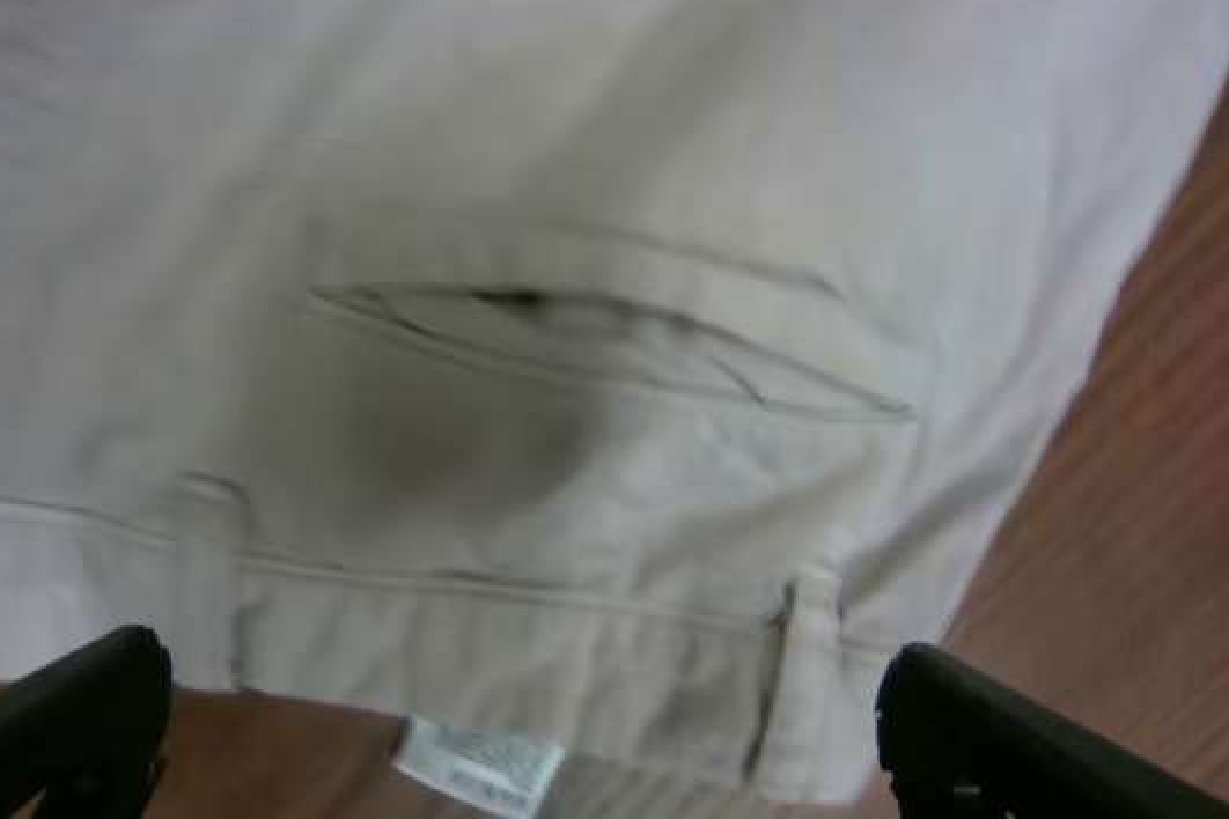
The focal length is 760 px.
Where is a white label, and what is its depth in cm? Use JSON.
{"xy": [489, 769], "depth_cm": 18.3}
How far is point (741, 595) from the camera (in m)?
0.190
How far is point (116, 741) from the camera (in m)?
0.084
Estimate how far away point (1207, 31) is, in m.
0.196
